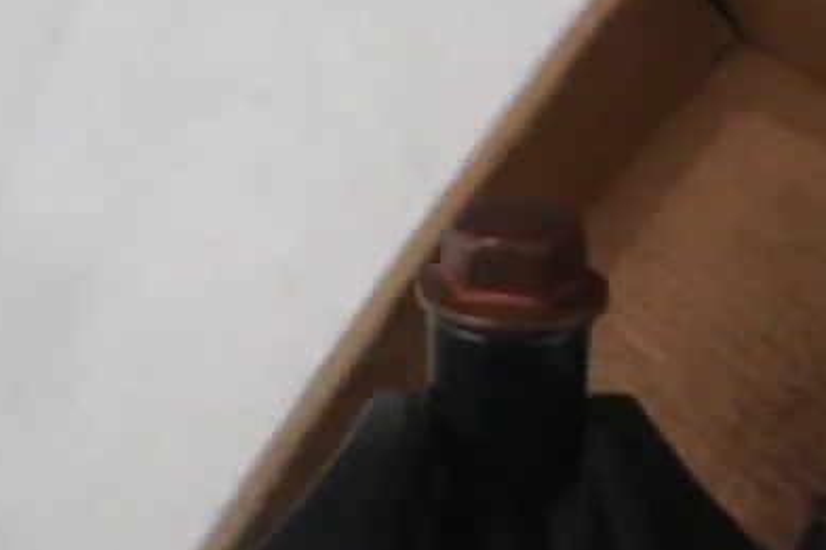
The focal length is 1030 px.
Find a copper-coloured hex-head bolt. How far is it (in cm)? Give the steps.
Location: (510, 270)
Edge pixels: (428, 265), (588, 265)
Size in the image = 588 − 428 = 160 px
Actual size ≈ 1.7 cm
Depth = focal length × actual size ÷ size in the image = 1030 × 1.7 ÷ 160 = 10.9 cm
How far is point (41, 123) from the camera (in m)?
0.28
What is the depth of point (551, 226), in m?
0.10
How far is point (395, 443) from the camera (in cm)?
10.0
